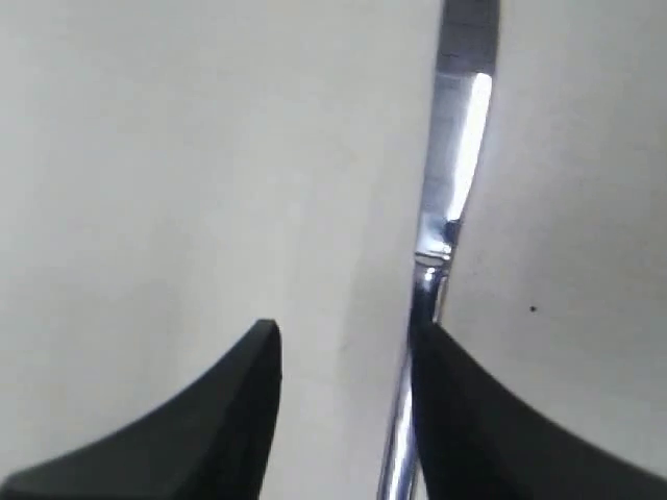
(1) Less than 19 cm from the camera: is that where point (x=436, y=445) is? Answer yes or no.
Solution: yes
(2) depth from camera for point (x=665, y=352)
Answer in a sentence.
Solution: Point (x=665, y=352) lies at roughly 14.0 cm from the camera.
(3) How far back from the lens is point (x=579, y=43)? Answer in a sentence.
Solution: Point (x=579, y=43) is at a depth of 14.1 cm.
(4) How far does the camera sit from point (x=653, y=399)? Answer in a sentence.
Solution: Point (x=653, y=399) has a depth from the camera of 14.2 cm.
